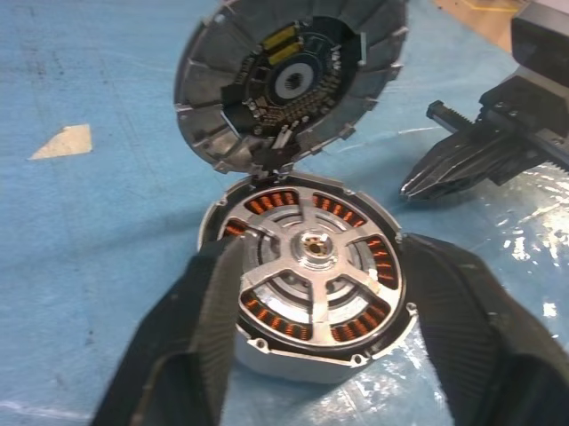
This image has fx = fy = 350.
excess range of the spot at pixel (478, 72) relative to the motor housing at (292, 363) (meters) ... 0.310
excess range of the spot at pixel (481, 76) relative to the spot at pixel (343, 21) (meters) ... 0.309
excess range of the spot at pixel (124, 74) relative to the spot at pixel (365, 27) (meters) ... 0.121
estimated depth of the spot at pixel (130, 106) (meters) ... 0.223
